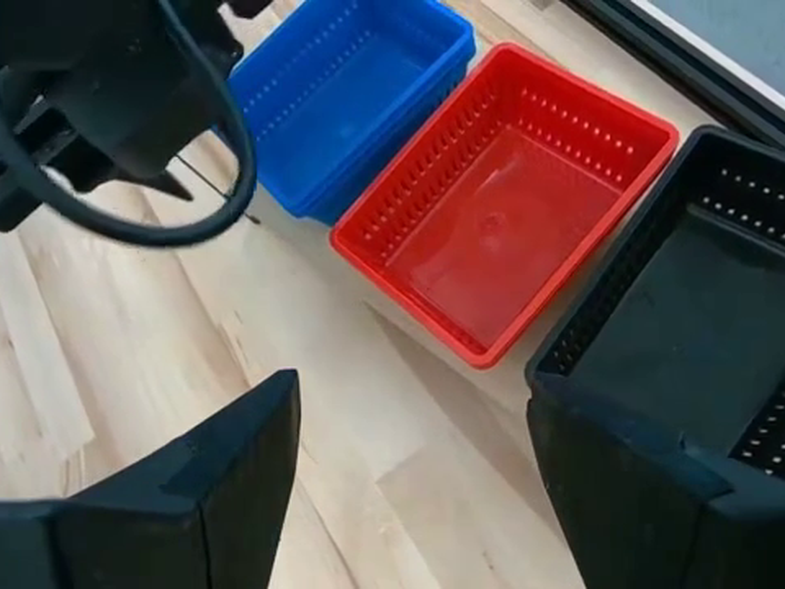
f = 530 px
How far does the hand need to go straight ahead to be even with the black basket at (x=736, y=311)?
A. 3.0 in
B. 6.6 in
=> B.
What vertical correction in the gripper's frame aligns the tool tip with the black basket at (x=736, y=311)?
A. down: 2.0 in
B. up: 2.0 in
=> A.
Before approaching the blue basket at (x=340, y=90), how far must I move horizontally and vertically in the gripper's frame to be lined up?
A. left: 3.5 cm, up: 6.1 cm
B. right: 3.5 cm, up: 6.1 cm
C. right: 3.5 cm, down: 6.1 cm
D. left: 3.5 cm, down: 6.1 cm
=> A.
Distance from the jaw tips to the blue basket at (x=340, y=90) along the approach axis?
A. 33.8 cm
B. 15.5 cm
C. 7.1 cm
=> A.
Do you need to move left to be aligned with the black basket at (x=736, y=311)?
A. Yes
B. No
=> B.
